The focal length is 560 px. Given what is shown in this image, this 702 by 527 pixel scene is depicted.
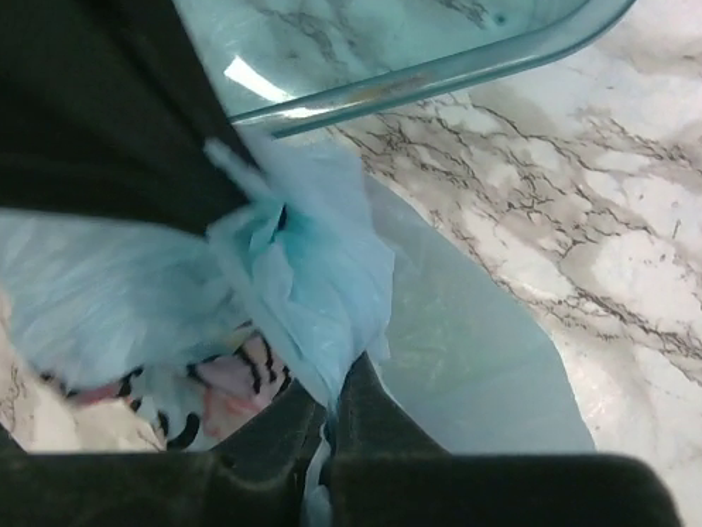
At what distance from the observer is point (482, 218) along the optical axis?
319 millimetres

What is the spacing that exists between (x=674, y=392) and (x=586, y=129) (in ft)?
0.511

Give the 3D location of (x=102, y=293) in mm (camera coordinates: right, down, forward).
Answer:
(-73, 9, 164)

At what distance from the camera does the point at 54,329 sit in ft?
0.536

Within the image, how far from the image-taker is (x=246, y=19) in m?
0.343

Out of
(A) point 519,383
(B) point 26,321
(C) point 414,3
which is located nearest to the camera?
(B) point 26,321

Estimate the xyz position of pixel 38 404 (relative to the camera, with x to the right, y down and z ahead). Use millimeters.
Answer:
(-192, 87, 340)

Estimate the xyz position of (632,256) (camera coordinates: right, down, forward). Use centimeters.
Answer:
(15.9, -0.4, 30.7)

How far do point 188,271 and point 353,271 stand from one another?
62 mm

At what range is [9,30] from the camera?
8.3cm

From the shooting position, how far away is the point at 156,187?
12.9 centimetres

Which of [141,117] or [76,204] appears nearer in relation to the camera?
[141,117]

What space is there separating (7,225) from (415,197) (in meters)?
0.213

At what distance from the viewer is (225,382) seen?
0.191 m

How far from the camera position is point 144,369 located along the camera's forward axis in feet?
0.570

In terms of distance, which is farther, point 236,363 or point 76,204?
point 236,363

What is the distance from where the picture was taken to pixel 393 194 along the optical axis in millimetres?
325

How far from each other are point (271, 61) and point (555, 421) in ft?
0.880

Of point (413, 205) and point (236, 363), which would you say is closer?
point (236, 363)

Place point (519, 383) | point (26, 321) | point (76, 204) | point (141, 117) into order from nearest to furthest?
point (141, 117)
point (76, 204)
point (26, 321)
point (519, 383)

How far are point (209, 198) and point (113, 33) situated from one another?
41 mm

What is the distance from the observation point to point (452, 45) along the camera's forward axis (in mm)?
328
